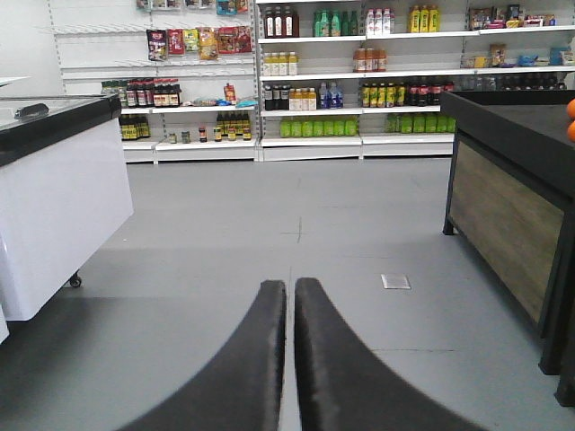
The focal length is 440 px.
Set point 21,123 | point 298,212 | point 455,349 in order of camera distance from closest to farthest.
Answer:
1. point 21,123
2. point 455,349
3. point 298,212

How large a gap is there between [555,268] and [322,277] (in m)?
0.950

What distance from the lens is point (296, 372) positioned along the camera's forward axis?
107 mm

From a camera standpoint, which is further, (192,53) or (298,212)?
(192,53)

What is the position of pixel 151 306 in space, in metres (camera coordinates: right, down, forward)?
(-0.546, 0.433, 1.833)

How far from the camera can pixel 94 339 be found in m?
1.642

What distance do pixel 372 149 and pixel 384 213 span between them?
1.276 metres

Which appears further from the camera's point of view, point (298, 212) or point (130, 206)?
point (298, 212)

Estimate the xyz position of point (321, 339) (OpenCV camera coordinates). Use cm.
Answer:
(0.7, 2.7, 8.5)

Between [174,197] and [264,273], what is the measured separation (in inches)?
50.69

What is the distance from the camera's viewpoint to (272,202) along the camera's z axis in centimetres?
294.6

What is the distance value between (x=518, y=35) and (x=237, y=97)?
2513 mm

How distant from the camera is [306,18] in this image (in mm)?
3878

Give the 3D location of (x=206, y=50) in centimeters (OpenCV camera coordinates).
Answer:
(-69.7, -134.3, 396.7)

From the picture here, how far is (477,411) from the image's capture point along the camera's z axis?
1.280 metres

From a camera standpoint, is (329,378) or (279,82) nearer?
(329,378)

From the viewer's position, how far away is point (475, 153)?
1.943m

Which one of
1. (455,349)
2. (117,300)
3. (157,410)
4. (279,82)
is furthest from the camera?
(279,82)

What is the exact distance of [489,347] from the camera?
60.20 inches

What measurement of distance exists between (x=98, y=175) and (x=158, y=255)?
28.97 inches

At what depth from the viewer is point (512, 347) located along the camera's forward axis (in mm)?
1522

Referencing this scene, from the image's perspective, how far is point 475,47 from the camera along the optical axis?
3.884 m

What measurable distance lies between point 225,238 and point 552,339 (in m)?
1.589
